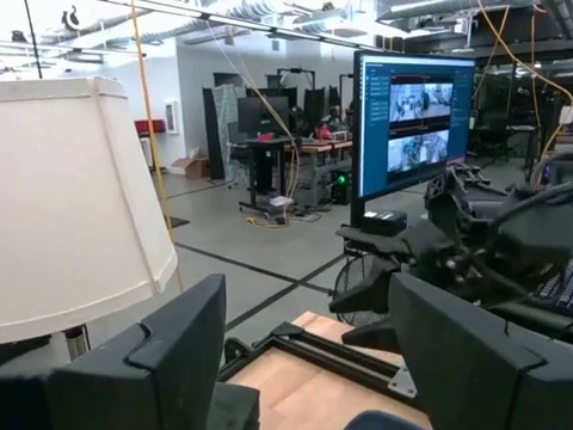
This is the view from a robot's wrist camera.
From the camera's viewpoint, is the point at (283,169) closer in than the point at (26,93)?
No.

Need depth of the point at (306,172) from the camera. (in metres) Tell me briefly.
Close to 5.0 meters.

I'm checking: the point at (404,121) further than 3 meters from the camera?
No.

Out of the point at (1,271) and the point at (365,227), which one is the farther away? Tell me briefly.
I'd go with the point at (365,227).

For the log: distance between the point at (404,121) and the point at (1,271) in metres? Tell me briefly.
roughly 1.1 meters

camera to the point at (62,192) distance pls
(in metres) Tell me briefly.
About 0.3 meters.

How far is the point at (26,93) from the point at (283,169) in metres? Tell me briefly.
That's roughly 4.8 meters.

how far is it the point at (365,227) to the point at (62,192)
(in metres) Tell me briefly.
approx 1.0 meters

